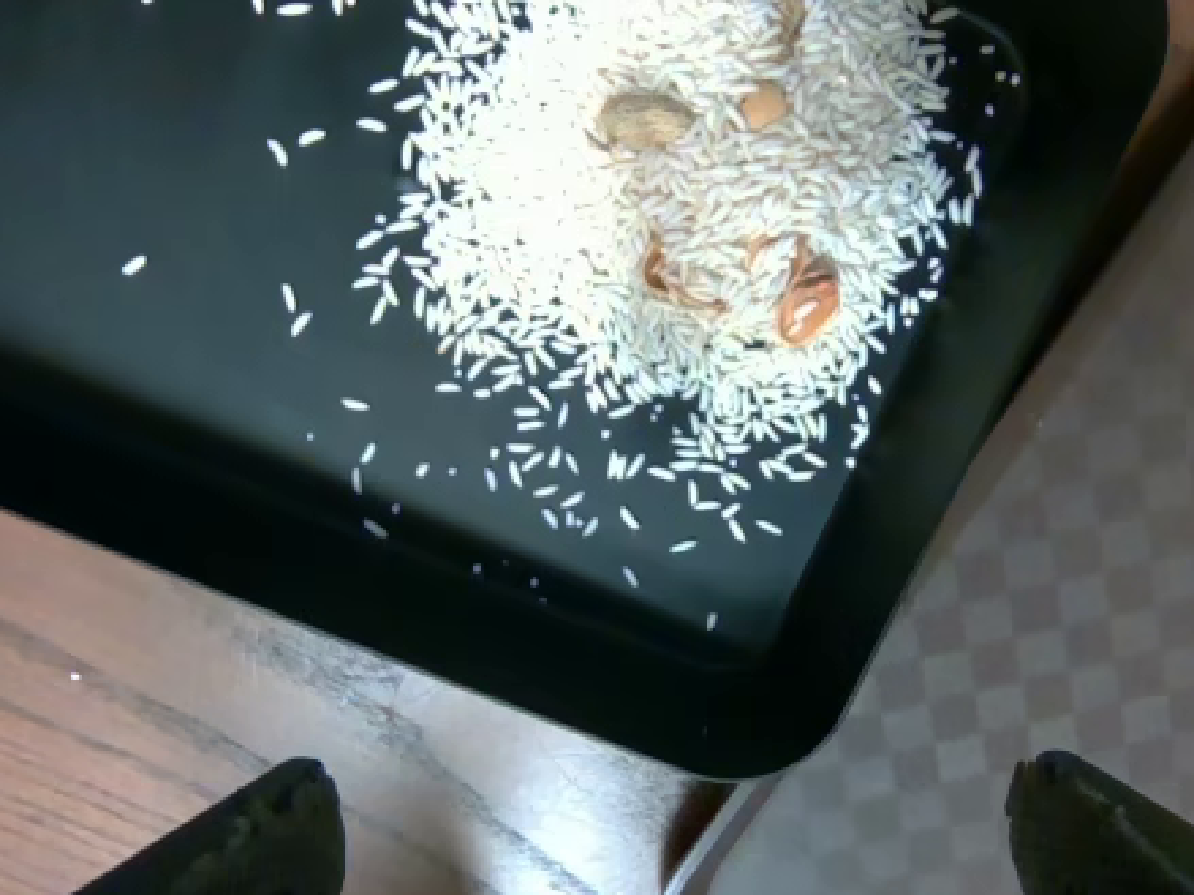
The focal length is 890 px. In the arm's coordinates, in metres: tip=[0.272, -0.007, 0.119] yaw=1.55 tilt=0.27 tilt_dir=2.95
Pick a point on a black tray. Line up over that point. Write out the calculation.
Black tray: pixel (31, 134)
Where the gripper would land: (643, 533)
Offset right in the image ≈ -0.138 m
Offset up in the image ≈ 0.092 m
Image right, in the arm's axes = (cos(yaw), sin(yaw)) = (cos(1.55), sin(1.55)) = (0.021, 1.000)
Image up, in the arm's axes = (-sin(yaw), cos(yaw)) = (-1.000, 0.021)
Move = offset right * image right + offset up * image up = -0.138 * (0.021, 1.000) + 0.092 * (-1.000, 0.021) = (-0.095, -0.136) m
Goal = tip + move = (0.272, -0.007) + (-0.095, -0.136) = (0.177, -0.143) m
Distance to move = sqrt((-0.095)^2 + (-0.136)^2) = 0.166 m
Already lined up (within 0.02 m)? 0.166 >= 0.02, so no
